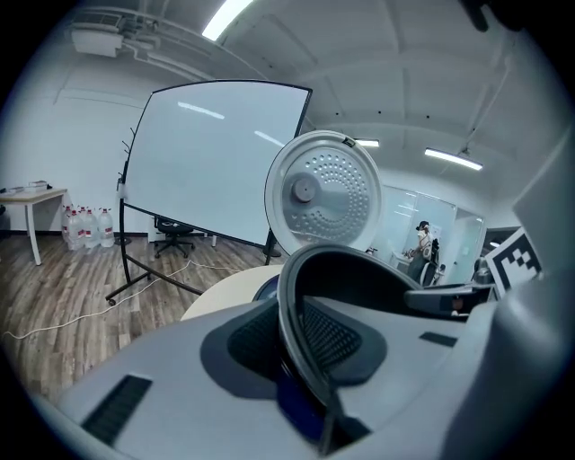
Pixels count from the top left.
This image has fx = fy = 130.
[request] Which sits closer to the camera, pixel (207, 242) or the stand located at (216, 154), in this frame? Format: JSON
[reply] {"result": "stand located at (216, 154)"}
